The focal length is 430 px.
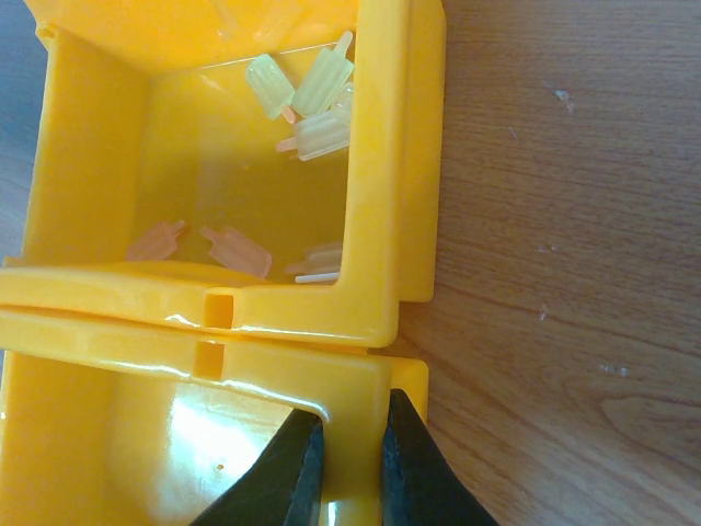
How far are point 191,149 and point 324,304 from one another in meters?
0.148

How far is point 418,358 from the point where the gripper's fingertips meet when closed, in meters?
0.054

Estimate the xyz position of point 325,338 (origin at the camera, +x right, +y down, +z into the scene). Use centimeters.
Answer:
(-0.5, 1.4, 7.8)

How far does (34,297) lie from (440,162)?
126 millimetres

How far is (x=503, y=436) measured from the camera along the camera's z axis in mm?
129

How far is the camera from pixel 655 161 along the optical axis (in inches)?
4.61

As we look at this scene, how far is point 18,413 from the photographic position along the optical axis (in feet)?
0.533

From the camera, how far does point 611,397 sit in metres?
0.116

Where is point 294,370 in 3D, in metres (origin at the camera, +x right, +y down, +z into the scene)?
(-0.011, 0.020, 0.080)

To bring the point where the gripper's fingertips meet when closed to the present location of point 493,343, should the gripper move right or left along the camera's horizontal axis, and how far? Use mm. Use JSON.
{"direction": "right", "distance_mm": 43}

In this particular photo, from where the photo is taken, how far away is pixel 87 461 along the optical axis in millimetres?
187

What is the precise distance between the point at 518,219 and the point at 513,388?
0.169ft

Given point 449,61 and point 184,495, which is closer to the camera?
point 449,61

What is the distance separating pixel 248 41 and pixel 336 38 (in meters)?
0.038

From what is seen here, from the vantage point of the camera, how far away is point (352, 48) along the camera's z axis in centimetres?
16.5

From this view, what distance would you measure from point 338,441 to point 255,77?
6.10 inches

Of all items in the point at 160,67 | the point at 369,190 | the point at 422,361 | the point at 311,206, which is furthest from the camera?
the point at 160,67

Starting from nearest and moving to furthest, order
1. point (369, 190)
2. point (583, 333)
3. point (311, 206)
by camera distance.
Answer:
point (369, 190)
point (583, 333)
point (311, 206)

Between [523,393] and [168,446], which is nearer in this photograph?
[523,393]

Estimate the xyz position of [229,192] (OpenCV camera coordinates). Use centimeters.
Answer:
(-5.3, -3.0, 18.7)

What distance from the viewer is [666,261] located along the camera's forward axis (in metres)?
0.113

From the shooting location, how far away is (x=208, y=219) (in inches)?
7.50

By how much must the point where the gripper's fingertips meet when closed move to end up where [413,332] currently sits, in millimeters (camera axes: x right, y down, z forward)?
(20, -10, 52)

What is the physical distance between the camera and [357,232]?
7.8 centimetres

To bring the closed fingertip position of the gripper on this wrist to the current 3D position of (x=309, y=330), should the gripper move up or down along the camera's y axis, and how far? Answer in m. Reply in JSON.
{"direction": "up", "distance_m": 0.021}

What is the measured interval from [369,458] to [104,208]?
17.1cm
